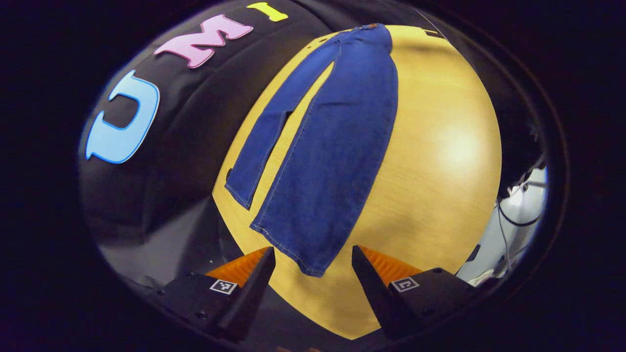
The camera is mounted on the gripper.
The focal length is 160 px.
Prompt: Answer this for the image: the point at [324, 159] closer to the camera than the point at [334, 245]? Answer yes or no.
Response: no

Prompt: How far away from the viewer does the point at [377, 216] sit (meters)?
Response: about 0.180m

Prompt: Distance from the point at [330, 62] to the point at [334, 245] (meters)?
Response: about 0.549m

Prompt: Could you tell me how far apart the point at [238, 181] and the point at [232, 214] really are (meters)?
Response: about 0.122m

Prompt: So which is further, the point at [238, 181] or the point at [343, 140]?
Response: the point at [238, 181]

Prompt: At what distance from the camera does the point at [232, 214] appear (meters)?
Response: about 0.428m

Prompt: How far is the point at [330, 62] from me, looking through this camera (meters)?
Response: about 0.360m

